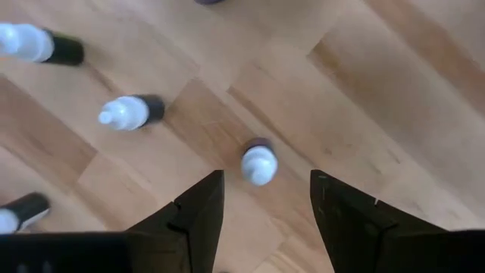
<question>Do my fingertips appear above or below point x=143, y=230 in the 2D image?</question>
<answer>The fingertips appear above point x=143, y=230 in the 2D image.</answer>
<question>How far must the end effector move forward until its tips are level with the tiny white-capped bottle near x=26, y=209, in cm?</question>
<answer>3.7 centimetres from the fingertips.</answer>
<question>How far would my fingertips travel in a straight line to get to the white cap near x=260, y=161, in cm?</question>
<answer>Close to 1.1 centimetres.</answer>
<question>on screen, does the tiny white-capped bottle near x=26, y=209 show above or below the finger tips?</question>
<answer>The tiny white-capped bottle near x=26, y=209 appears below the finger tips in the photo.</answer>
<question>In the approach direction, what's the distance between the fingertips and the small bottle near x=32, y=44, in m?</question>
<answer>Around 0.032 metres to go.</answer>
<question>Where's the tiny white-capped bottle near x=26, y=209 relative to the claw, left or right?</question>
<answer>Pretty sure it's left.</answer>
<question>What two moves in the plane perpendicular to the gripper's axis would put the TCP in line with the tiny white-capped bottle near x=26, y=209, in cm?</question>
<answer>You'd move 15.6 centimetres left and 4.4 centimetres down.</answer>
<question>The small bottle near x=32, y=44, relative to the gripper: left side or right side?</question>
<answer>Left!</answer>
